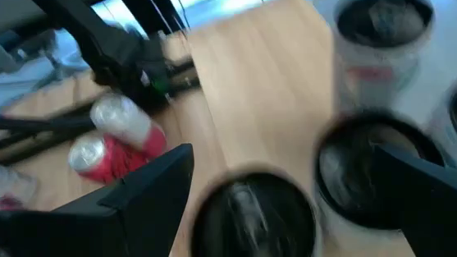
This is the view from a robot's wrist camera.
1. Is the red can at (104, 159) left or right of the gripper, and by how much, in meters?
Around 0.235 meters to the left.
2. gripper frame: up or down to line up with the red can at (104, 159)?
The gripper should go down.
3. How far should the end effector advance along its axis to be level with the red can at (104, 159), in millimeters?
Around 222 millimeters to go.
